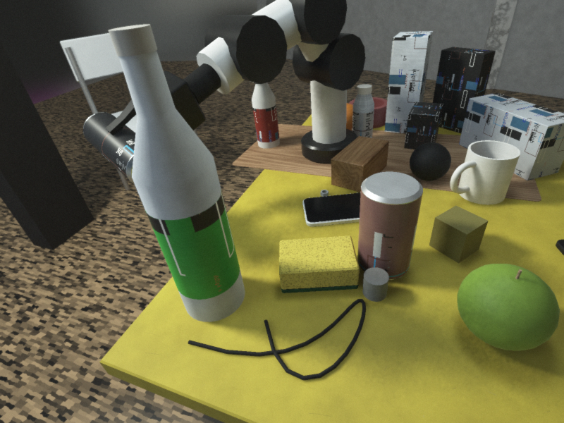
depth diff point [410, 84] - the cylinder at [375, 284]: 33 cm
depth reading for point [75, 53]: 165 cm
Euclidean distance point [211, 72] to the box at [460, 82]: 53 cm
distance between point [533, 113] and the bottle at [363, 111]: 29 cm
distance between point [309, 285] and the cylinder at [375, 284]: 8 cm
